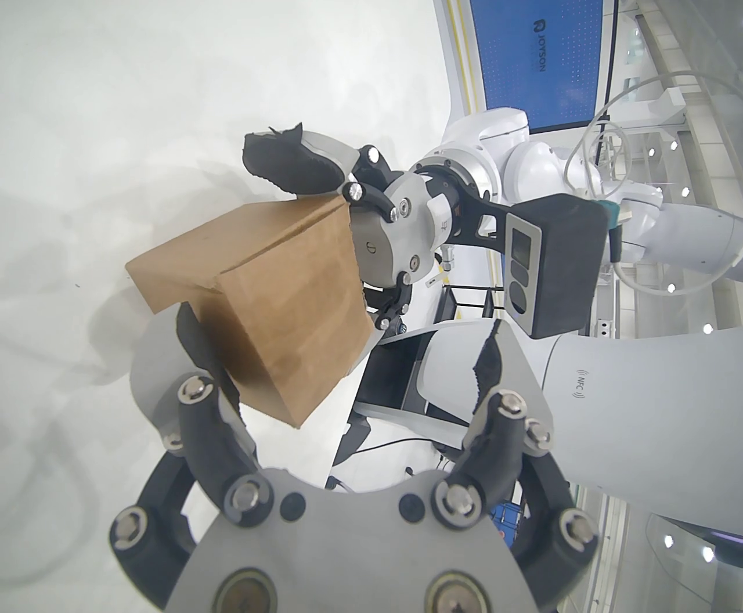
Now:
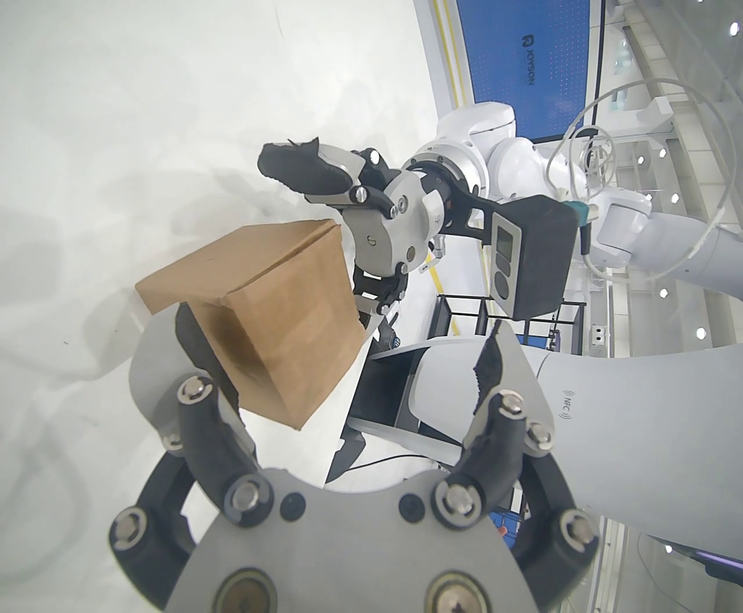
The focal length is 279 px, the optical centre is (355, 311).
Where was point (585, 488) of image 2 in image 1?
[596, 468]
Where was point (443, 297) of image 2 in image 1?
[449, 288]
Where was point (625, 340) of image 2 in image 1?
[631, 334]
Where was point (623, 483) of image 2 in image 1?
[635, 463]
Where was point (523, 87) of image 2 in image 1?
[534, 74]
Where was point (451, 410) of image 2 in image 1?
[458, 393]
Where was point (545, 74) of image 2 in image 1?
[556, 61]
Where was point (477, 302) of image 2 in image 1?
[483, 292]
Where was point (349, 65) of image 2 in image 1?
[364, 32]
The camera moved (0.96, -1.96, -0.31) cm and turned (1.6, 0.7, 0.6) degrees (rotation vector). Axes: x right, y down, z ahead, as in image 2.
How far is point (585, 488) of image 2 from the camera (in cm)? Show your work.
Match in image 1: (596, 468)
Lens distortion: too large to triangulate
Depth ≈ 32.0 cm
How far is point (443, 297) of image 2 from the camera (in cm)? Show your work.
Match in image 1: (449, 288)
Lens distortion: small
Corrected for the turn = (449, 288) rotated by (-1.6, -0.7, -0.6) degrees = (445, 295)
Disparity in x = 445 - 443 = 2 px, too small to triangulate
Depth ≈ 249.6 cm
